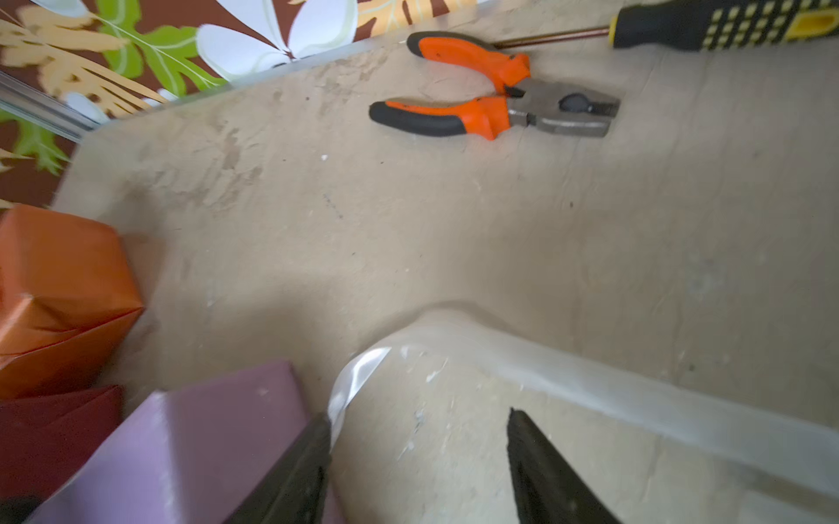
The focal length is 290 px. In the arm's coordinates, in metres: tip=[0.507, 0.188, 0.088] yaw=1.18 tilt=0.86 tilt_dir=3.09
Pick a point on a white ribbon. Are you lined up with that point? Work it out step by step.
White ribbon: at (589, 380)
Where the gripper would land if lowered straight down: (468, 406)
Error right in the image ≈ 0.060 m
Error up in the image ≈ 0.013 m
Image right, in the arm's axes = (cos(yaw), sin(yaw)) = (cos(1.18), sin(1.18)) = (0.381, 0.925)
Image up, in the arm's axes = (-sin(yaw), cos(yaw)) = (-0.925, 0.381)
Move = error right * image right + error up * image up = 0.060 * (0.381, 0.925) + 0.013 * (-0.925, 0.381) = (0.011, 0.060) m
Target = tip + move = (0.507, 0.188) + (0.011, 0.060) = (0.518, 0.248) m
Distance to move = sqrt(0.011^2 + 0.060^2) = 0.061 m
Lined up (within 0.02 m)? 0.061 >= 0.02, so no
